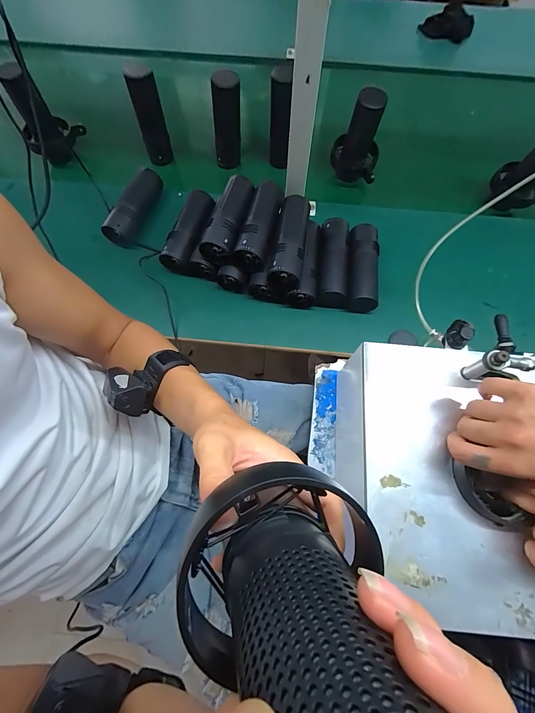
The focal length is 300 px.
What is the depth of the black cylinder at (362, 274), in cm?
57.1
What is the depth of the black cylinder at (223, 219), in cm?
55.0
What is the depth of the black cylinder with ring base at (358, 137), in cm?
61.1
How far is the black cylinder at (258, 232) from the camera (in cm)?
54.8
